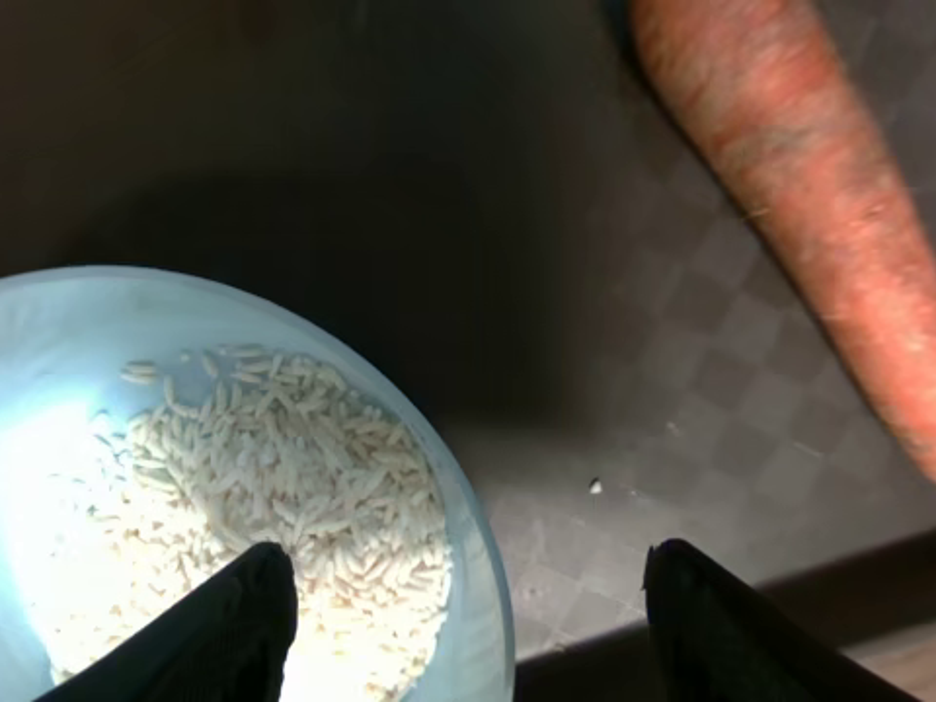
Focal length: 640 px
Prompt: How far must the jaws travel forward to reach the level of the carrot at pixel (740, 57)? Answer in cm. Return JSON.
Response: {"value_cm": 4.8}

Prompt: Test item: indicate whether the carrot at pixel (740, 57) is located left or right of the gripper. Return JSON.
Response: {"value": "right"}

